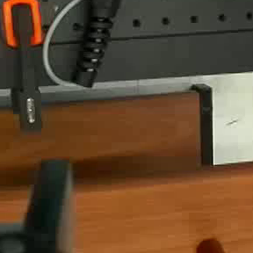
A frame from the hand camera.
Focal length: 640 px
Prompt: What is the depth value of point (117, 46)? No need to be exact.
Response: It's 0.55 metres away.

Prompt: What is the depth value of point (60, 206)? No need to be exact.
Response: It's 0.13 metres away.

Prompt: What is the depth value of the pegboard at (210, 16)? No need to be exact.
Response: It's 0.55 metres away.

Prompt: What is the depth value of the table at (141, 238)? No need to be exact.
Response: It's 0.59 metres away.

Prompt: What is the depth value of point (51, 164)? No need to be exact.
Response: It's 0.15 metres away.

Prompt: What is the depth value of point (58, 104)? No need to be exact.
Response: It's 1.23 metres away.

